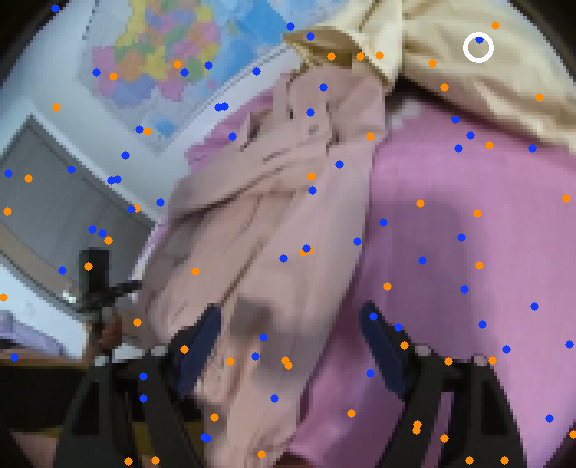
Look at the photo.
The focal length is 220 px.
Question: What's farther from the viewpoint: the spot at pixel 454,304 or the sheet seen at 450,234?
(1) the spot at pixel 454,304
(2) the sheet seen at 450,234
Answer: 2

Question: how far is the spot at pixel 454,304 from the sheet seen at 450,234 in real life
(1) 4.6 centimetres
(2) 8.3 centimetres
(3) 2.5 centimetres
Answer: 1

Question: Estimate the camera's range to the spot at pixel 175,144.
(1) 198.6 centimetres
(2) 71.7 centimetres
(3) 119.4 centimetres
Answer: 2

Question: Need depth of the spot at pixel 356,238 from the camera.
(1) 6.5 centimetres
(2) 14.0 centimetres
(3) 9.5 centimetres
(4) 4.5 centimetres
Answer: 2

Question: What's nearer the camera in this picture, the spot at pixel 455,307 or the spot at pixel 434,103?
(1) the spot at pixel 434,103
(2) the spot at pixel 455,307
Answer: 2

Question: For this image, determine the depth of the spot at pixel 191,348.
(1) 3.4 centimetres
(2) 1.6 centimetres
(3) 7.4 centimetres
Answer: 3

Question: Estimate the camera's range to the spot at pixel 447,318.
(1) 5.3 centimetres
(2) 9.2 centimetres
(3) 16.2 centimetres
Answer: 2

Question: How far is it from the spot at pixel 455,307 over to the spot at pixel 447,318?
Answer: 0.8 centimetres

